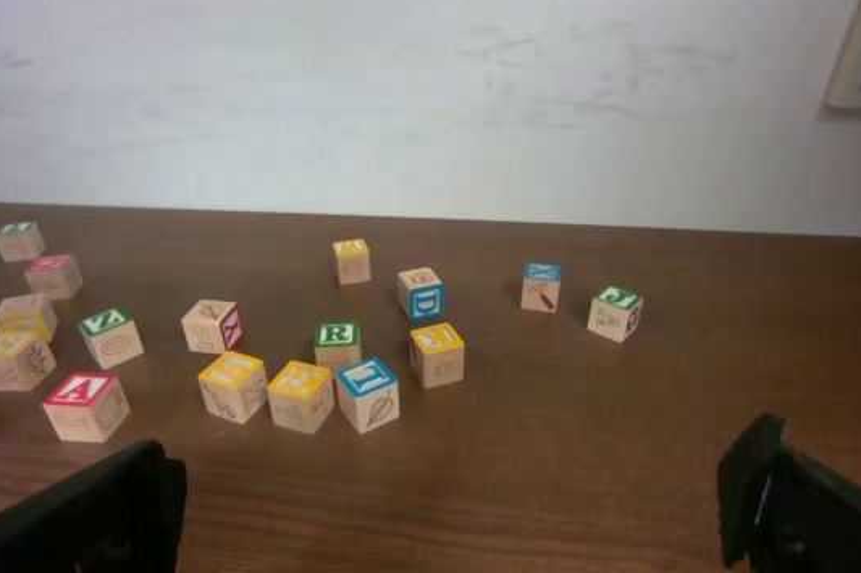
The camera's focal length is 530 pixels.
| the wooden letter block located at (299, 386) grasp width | 1.6 inches |
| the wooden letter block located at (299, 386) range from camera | 12.9 inches |
